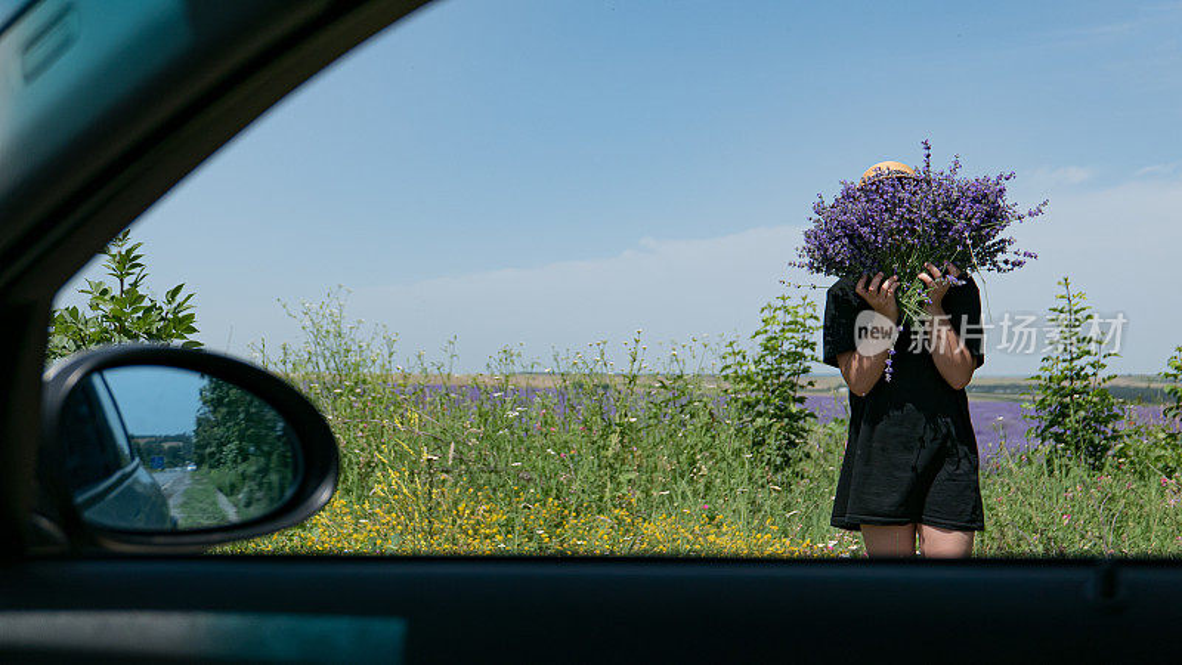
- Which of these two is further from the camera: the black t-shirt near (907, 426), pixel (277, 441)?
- The black t-shirt near (907, 426) is further.
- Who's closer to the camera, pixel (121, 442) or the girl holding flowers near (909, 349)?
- Pretty sure it's pixel (121, 442).
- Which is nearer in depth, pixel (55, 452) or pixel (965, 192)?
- Pixel (55, 452) sits closer.
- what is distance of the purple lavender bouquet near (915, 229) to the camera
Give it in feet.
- 10.2 feet.
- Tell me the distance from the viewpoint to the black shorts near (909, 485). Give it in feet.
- Estimated at 10.8 feet.
